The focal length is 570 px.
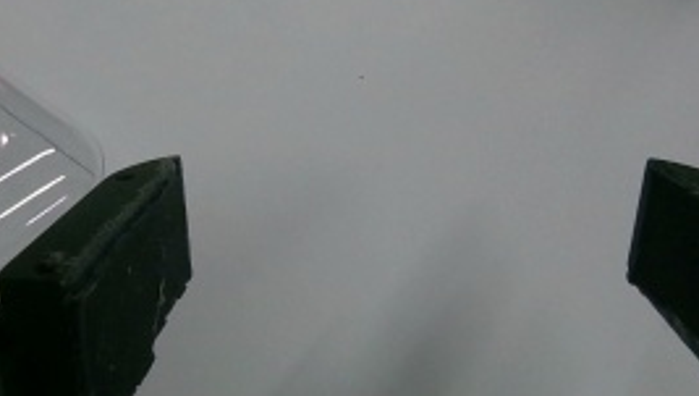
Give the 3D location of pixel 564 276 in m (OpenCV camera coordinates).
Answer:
(0.070, 0.025, 0.185)

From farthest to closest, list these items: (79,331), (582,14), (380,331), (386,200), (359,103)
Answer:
(582,14), (359,103), (386,200), (380,331), (79,331)

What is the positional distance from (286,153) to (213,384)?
78 mm

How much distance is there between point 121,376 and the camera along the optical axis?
78 millimetres

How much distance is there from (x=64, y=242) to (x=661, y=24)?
0.308m

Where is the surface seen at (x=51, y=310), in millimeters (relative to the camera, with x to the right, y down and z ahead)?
(-34, 13, 66)

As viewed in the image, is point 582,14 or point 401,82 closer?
point 401,82

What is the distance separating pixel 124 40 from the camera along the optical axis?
210 mm

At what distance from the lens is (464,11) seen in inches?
10.23

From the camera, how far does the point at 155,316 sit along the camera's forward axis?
0.290 ft

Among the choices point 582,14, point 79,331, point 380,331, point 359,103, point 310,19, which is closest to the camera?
point 79,331

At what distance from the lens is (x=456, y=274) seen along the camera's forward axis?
179mm

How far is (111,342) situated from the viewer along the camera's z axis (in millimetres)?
74

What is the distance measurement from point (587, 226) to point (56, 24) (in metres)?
0.207

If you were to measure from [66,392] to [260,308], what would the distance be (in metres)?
0.093

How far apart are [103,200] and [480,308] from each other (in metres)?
0.123

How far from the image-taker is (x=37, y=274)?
0.066m

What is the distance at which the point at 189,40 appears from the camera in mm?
217

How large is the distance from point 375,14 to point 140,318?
196mm

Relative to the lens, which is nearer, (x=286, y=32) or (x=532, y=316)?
(x=532, y=316)

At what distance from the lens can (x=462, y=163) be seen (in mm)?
206

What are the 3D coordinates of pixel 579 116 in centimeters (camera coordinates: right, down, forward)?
(9.6, -3.4, 23.3)

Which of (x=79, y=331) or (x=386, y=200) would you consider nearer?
(x=79, y=331)
